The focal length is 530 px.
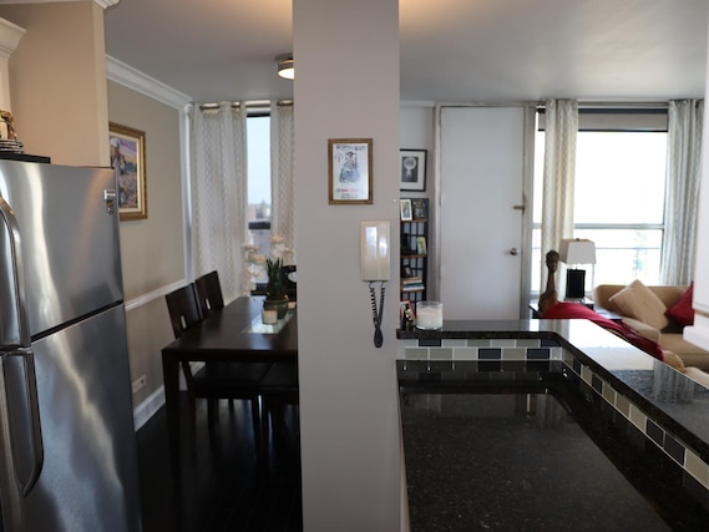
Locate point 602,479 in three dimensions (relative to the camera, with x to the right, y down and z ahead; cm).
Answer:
(52, 45, 113)

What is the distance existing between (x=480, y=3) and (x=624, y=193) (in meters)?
3.32

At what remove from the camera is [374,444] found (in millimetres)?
2048

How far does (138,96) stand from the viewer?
3719 mm

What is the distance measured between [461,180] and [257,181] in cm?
186

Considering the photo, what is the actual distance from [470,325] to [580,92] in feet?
11.1

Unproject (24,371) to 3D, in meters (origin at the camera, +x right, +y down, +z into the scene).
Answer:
(-0.96, 0.31, 1.54)

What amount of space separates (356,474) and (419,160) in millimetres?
3433

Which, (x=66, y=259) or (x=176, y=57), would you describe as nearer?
(x=66, y=259)

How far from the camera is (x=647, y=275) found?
508cm

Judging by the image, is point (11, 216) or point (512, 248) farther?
point (512, 248)

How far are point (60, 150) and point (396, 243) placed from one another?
1.50 metres

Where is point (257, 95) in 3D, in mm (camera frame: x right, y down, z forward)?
(-801, -1407, 4363)

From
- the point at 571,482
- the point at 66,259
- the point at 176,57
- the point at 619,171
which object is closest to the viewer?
the point at 571,482

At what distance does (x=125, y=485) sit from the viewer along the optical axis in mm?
2148

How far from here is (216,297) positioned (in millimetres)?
3949

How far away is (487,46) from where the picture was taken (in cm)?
308

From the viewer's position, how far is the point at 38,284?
1.64 metres

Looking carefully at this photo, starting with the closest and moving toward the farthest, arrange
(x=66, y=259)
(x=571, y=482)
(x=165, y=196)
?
(x=571, y=482) → (x=66, y=259) → (x=165, y=196)

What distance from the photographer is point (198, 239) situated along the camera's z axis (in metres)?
4.69

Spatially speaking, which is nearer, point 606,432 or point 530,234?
point 606,432

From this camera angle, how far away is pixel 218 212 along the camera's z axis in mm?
4689

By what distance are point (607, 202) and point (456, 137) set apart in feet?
5.13
